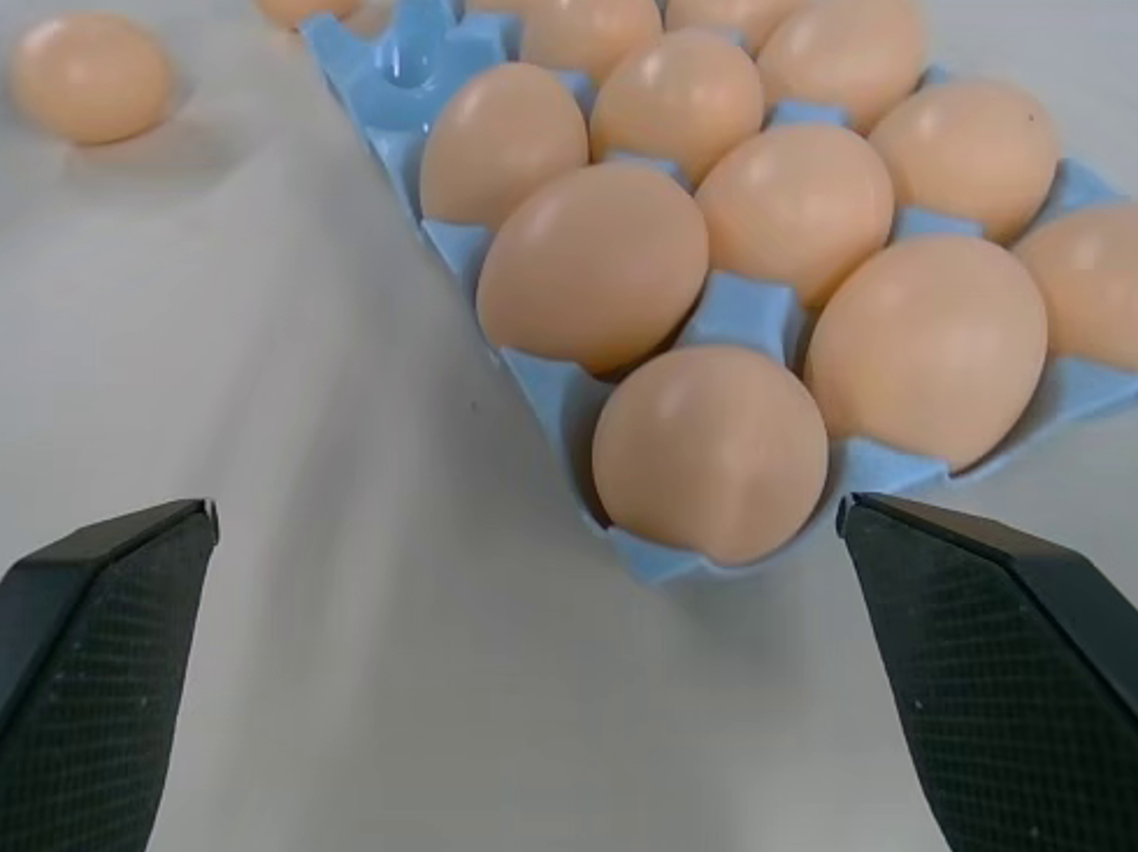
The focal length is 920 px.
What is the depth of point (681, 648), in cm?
17.1
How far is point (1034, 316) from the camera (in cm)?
16.4
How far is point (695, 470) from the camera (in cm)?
15.8
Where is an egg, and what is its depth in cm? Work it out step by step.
Position in the image: (595, 268)
Edge pixels: (496, 234), (699, 291)
Size in the image = √((699 − 496)² + (291 − 234)²) = 211 px
Physical size ≈ 4.5 cm
Depth = focal length × physical size / size in the image = 920 × 4.5 / 211 = 19.6 cm
